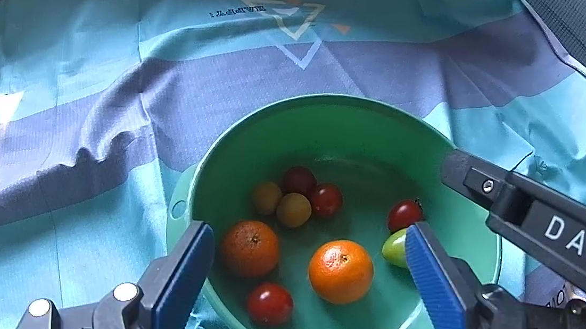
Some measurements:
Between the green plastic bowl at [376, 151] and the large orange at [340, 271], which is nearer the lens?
The large orange
